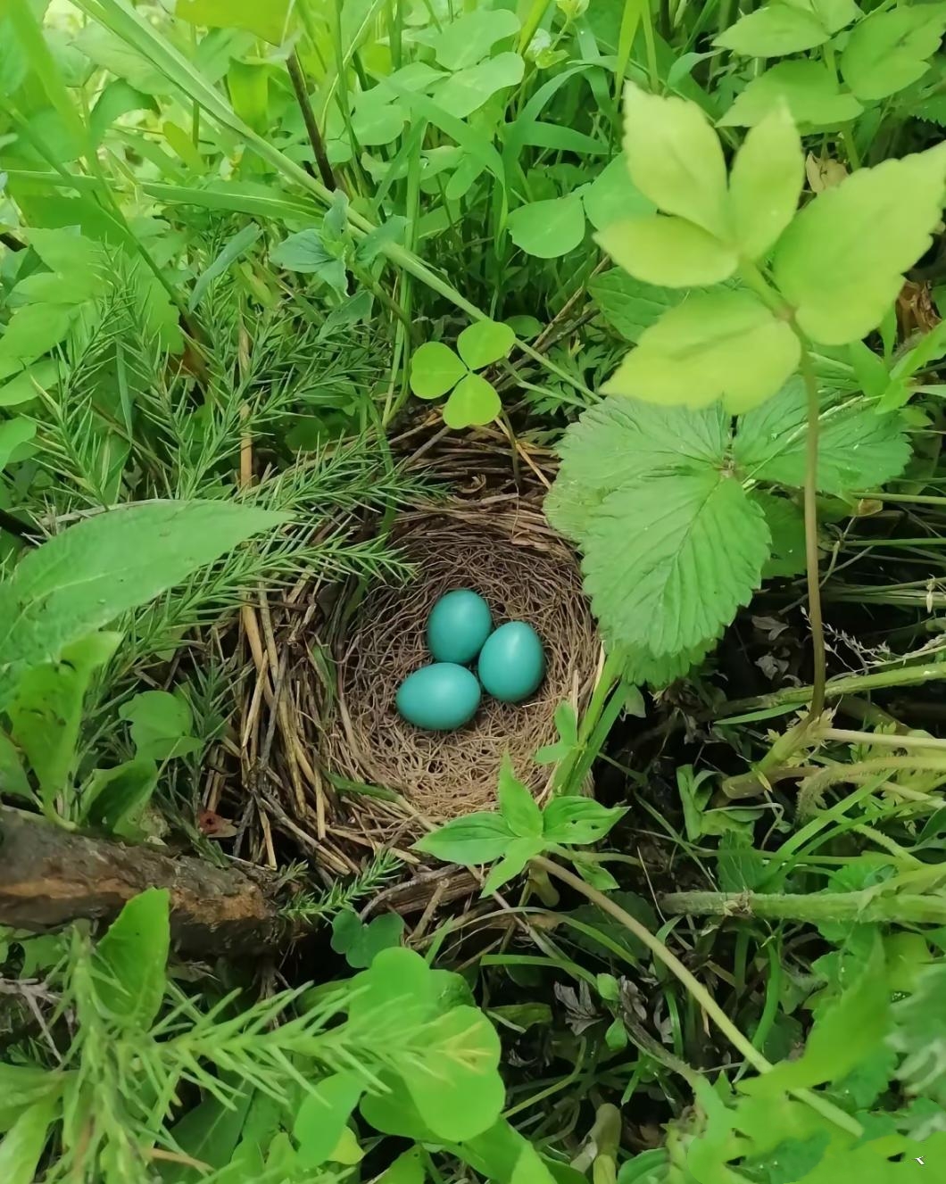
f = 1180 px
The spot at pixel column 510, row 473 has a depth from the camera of 33 centimetres.
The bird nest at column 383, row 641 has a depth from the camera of 36 centimetres.
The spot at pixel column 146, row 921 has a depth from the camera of 19 centimetres.
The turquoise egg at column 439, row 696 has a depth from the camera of 34 centimetres.
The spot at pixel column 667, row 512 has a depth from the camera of 24 centimetres.
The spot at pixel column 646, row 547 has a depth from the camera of 24 centimetres.
